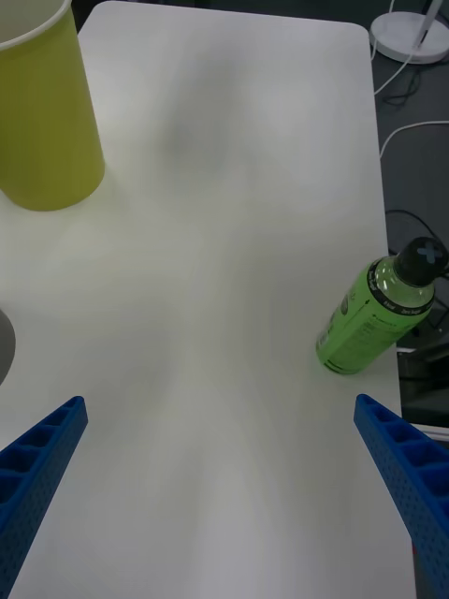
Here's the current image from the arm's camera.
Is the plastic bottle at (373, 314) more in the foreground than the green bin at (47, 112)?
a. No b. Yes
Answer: b
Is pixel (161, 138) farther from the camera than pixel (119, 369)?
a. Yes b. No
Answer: a
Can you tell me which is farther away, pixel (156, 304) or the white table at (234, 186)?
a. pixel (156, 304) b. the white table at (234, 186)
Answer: b
